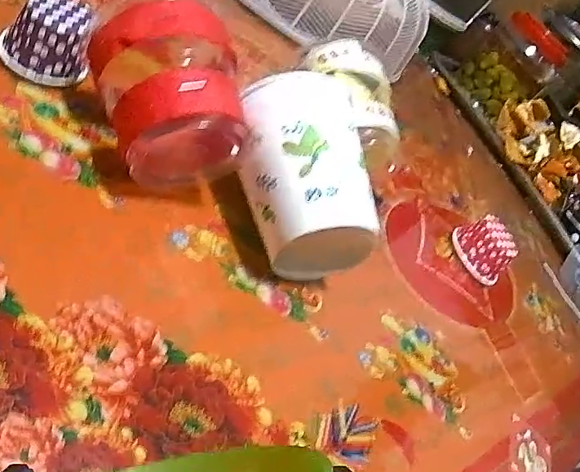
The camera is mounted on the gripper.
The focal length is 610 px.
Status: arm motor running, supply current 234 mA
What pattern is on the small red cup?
It has a pattern of white dots or checks on red.
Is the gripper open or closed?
Can't tell; its jaws aren't clearly visible
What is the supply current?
234 mA
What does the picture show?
A tilted view of a table with a bright orange floral covering, holding a white cup, red-banded clear containers, small patterned cups and a mesh cover, with food items at the right.
What's the spatial distance between the white paper cup near (307, 175) and the red-banded jar near (169, 100)?
6.6 cm.
In this picture, how far from the camera is the white paper cup near (307, 175)?
25.9 cm.
How much is the distance from the spot at (354, 422) to the spot at (355, 349)?
4.1 cm.
